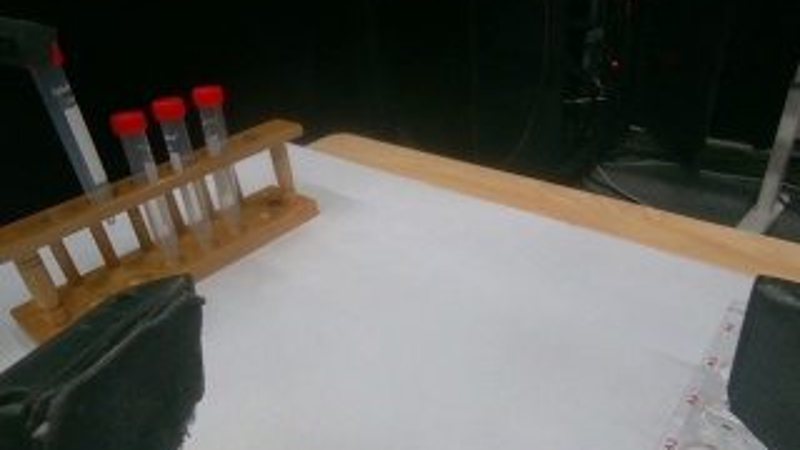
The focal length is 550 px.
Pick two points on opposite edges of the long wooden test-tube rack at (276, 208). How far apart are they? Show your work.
Real size: about 21.6 cm
Edges: (25, 283), (292, 177)
Apparent size = sqrt((292 - 25)^2 + (283 - 177)^2) = 287 px
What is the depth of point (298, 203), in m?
0.49
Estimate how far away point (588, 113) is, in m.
1.79
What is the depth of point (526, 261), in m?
0.41
